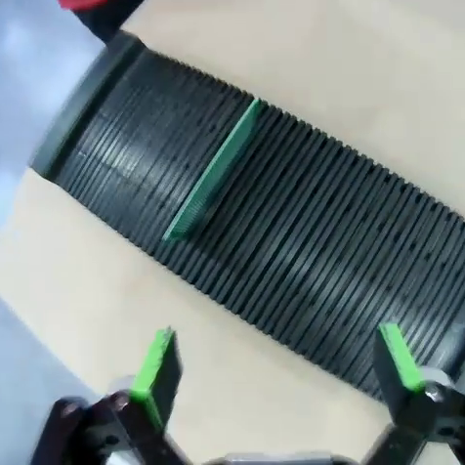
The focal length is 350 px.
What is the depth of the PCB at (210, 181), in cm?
30.7
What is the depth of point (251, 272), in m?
0.293
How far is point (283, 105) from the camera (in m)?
0.326
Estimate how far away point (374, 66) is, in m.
0.321
